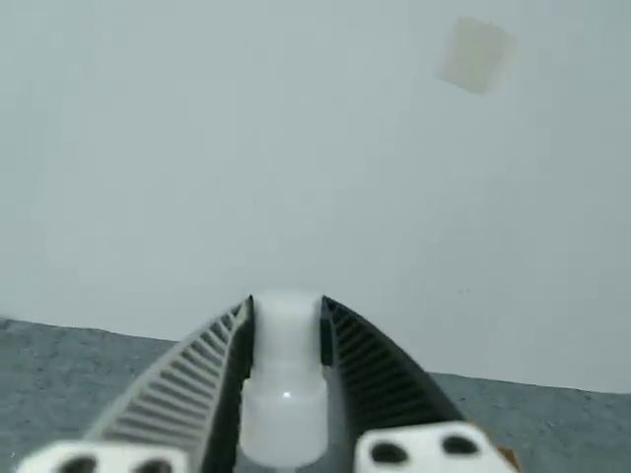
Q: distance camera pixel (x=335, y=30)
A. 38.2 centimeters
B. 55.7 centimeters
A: A
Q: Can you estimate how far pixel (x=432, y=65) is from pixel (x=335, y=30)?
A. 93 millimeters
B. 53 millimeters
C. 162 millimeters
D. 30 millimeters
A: A
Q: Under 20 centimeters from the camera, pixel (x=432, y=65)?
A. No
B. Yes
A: A
